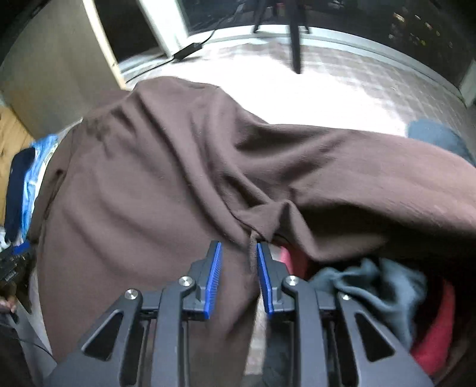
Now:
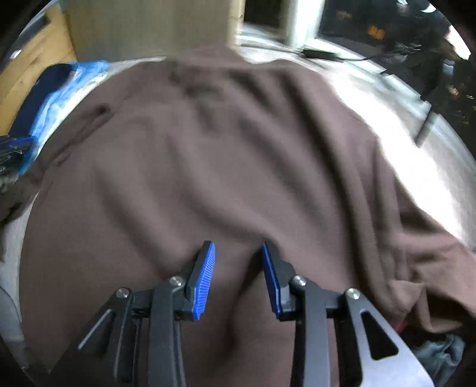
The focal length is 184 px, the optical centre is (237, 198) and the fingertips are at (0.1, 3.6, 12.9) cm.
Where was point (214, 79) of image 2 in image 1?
[105, 122]
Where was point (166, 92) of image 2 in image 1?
[87, 143]
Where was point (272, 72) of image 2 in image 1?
[130, 97]
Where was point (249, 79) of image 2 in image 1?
[120, 111]
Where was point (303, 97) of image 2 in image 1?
[147, 108]
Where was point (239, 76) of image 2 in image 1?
[116, 112]
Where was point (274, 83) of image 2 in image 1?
[133, 106]
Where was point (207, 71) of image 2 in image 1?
[101, 118]
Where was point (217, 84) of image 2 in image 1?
[107, 124]
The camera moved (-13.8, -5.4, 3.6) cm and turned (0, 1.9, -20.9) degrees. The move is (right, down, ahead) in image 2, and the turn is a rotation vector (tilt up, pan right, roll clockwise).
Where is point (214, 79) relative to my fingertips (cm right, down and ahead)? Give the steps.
In image 1: (105, 122)
Lens distortion: too large to triangulate
Estimated depth: about 16.6 cm
Right of the camera: about -2.5 cm
Down from the camera: about -12.7 cm
Offset = (right, down, depth) - fingertips = (-2.5, -12.7, 16.6) - (0.1, 3.6, 12.9) = (-2.6, -16.3, 3.7) cm
Between the fingers? no
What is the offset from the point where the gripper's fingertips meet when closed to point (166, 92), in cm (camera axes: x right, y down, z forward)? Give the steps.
In image 1: (87, 143)
Lens distortion: too large to triangulate
Estimated depth: about 17.1 cm
Right of the camera: about -8.1 cm
Down from the camera: about -11.9 cm
Offset = (right, down, depth) - fingertips = (-8.1, -11.9, 17.1) - (0.1, 3.6, 12.9) = (-8.2, -15.5, 4.2) cm
Between the fingers? no
